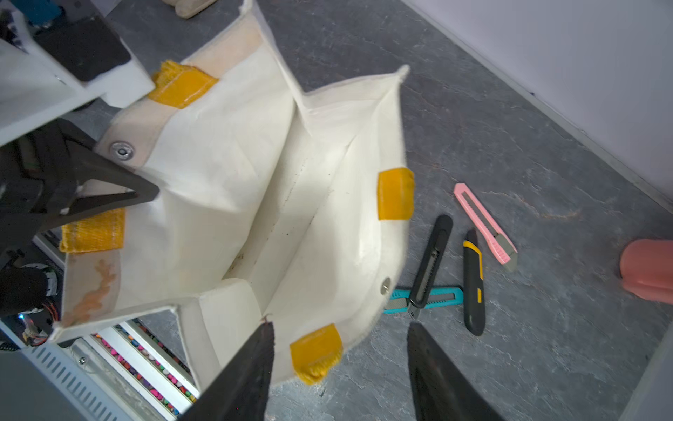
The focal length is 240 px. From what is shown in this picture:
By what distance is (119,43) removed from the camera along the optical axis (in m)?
0.136

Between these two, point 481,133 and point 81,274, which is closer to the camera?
point 81,274

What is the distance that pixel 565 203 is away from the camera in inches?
16.42

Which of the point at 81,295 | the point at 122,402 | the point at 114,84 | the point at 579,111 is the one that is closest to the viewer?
the point at 114,84

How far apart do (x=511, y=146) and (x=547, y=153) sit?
67mm

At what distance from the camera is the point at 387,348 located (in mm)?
380

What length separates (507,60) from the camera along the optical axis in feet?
1.365

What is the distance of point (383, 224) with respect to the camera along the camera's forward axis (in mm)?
177

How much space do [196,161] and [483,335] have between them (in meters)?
0.476

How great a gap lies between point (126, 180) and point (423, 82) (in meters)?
0.456

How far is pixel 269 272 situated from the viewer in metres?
0.386

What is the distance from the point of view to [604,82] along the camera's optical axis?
1.157 ft

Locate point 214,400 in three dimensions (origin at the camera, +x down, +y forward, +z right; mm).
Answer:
(46, 60, -31)

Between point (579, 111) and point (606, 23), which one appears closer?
point (606, 23)

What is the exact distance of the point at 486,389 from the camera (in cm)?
37.7

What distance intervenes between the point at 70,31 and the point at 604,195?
690 mm

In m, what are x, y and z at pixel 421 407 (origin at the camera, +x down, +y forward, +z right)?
(0.065, 0.081, 0.029)
